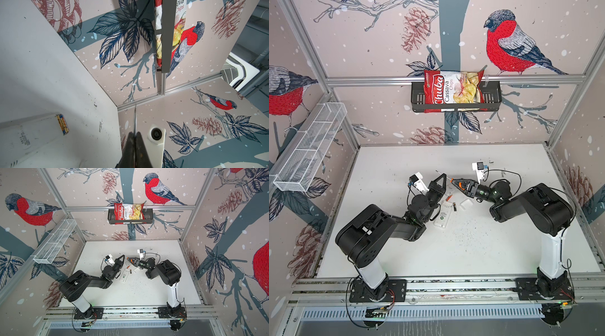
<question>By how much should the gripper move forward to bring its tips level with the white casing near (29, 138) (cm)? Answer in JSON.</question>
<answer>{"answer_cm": 4.3}</answer>
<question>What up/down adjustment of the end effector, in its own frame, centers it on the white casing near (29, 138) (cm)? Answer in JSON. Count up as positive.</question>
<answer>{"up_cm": -6.3}</answer>
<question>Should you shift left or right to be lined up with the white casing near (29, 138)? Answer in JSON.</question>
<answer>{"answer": "left"}</answer>
